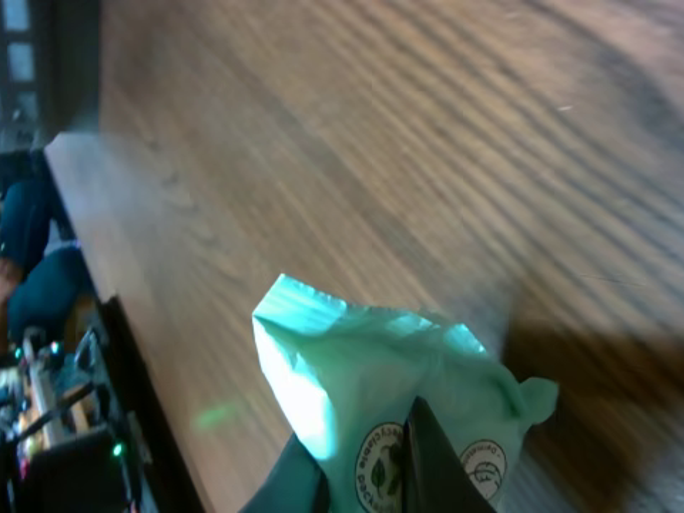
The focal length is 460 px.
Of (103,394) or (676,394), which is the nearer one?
(676,394)

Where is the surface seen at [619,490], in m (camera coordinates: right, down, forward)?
(0.061, 0.052, 0.098)

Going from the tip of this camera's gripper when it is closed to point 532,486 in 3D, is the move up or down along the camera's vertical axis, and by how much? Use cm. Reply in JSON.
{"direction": "down", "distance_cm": 2.5}

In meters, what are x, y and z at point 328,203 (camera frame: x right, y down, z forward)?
(-0.005, -0.019, 0.166)

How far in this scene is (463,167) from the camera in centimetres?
11.9

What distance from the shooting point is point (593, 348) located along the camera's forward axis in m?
0.10

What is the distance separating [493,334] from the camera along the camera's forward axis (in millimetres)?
118

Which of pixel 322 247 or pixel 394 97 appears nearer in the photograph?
pixel 394 97

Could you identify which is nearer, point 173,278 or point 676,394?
point 676,394

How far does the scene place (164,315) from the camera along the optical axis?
0.33 meters

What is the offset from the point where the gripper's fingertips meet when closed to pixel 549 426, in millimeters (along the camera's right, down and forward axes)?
(45, 7, 15)

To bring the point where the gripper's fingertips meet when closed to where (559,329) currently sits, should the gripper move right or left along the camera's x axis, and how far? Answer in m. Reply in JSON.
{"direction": "right", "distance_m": 0.045}

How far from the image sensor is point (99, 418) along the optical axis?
1.186 ft

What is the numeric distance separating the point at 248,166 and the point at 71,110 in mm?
270

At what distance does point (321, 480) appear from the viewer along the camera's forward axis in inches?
2.55

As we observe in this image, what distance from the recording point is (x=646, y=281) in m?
0.09

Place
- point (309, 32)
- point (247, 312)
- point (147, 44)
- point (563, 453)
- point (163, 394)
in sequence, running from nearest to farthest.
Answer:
1. point (563, 453)
2. point (309, 32)
3. point (247, 312)
4. point (147, 44)
5. point (163, 394)

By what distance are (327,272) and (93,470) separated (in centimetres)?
27.5

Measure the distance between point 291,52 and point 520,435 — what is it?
0.15 m

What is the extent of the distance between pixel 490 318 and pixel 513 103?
5.4cm

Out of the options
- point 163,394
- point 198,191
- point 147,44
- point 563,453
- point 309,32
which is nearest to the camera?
point 563,453

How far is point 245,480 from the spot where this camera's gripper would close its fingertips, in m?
0.20

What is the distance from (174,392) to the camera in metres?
0.34

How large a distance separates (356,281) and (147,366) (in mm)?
288

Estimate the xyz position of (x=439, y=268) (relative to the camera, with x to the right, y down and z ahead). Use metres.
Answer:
(0.028, 0.003, 0.130)

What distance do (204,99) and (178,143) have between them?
0.143ft

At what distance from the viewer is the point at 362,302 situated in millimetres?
159
